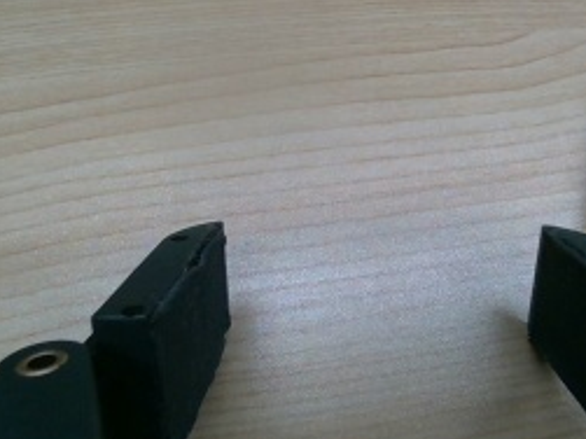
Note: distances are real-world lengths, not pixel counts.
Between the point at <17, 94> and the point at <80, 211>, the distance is 4.7 centimeters.
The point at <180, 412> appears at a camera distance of 7.1 centimeters.
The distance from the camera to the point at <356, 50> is 14.9 centimeters.
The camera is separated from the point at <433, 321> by 10.5 centimeters.
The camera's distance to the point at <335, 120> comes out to 13.5 centimeters.
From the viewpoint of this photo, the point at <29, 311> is 11.2 centimeters away.
